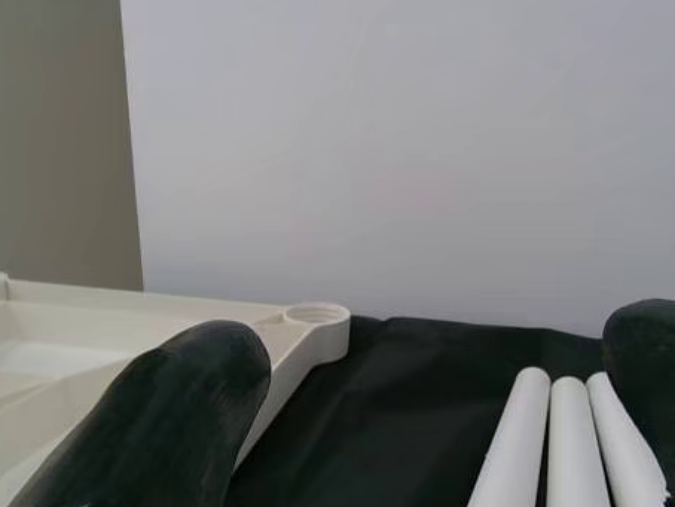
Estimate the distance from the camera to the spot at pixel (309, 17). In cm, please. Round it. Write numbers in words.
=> Fifty-four centimetres.
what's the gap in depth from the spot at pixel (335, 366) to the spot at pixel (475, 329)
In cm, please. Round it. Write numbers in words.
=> Seven centimetres.
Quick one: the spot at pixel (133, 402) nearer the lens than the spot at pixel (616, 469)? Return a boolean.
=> True
